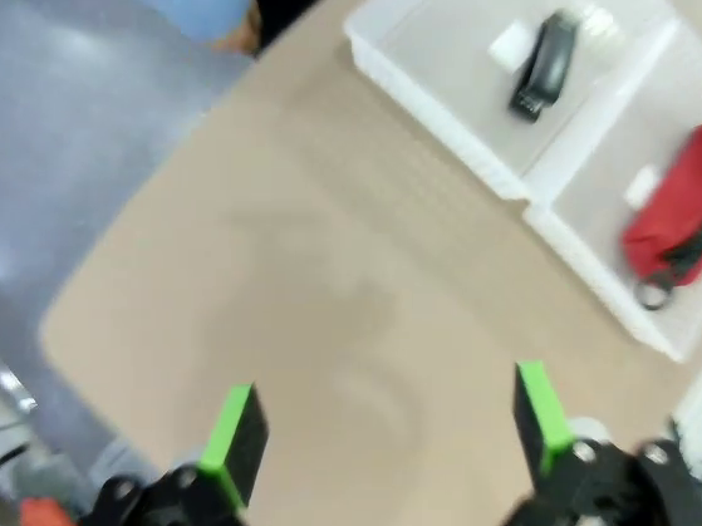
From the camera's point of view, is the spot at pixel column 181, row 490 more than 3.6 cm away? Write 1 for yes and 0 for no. 1
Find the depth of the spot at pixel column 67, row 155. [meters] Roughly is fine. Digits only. 1.27
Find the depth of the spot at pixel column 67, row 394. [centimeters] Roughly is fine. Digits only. 127
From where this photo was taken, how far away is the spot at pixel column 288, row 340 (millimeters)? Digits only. 405
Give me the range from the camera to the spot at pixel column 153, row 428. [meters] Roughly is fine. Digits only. 0.40
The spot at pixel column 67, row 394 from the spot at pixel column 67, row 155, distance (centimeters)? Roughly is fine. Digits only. 79
